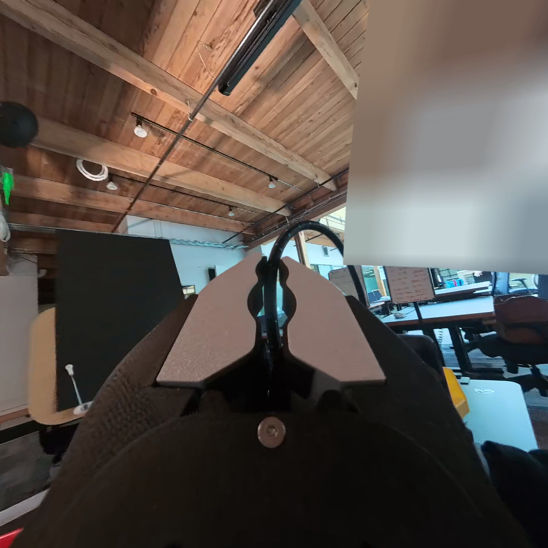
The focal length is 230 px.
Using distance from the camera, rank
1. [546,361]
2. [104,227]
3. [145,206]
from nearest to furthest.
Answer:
[546,361] < [145,206] < [104,227]

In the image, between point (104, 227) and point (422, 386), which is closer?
point (422, 386)

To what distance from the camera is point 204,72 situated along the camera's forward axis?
230.8cm

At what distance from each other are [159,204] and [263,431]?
5.166m

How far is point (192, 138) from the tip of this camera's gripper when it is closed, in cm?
363.5

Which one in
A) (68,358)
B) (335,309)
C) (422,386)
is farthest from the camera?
(68,358)

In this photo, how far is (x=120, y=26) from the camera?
1.854 meters

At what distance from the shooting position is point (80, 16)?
5.769 feet

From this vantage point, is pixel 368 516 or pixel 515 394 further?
pixel 515 394

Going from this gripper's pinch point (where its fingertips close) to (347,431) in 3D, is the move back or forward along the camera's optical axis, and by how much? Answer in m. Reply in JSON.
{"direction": "back", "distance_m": 0.094}

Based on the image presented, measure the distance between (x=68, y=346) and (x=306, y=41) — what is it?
3.030 m

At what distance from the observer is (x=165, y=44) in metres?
2.029

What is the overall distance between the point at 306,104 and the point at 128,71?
1.942m

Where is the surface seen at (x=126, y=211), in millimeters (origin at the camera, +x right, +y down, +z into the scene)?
(-2385, -1011, 3727)

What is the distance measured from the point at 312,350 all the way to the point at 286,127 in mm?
3763

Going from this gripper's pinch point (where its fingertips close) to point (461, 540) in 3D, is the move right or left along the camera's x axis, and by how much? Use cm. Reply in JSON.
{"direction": "right", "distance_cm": 3.1}

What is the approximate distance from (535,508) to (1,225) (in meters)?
4.714

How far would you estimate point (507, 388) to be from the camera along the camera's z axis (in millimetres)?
537

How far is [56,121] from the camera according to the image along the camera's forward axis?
2520 millimetres

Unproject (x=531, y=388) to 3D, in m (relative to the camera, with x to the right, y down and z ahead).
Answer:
(1.849, 0.821, 1.651)

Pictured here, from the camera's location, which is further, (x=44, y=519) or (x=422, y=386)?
(x=422, y=386)

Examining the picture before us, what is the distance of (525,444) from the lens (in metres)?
0.359

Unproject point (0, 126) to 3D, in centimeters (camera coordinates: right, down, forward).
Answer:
(-229.6, -123.6, 193.1)

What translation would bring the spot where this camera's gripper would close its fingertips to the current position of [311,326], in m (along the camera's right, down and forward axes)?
(0.014, 0.028, -0.063)

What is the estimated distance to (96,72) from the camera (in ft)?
7.039

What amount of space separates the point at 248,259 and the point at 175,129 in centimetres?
355.1

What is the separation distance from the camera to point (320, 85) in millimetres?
2673
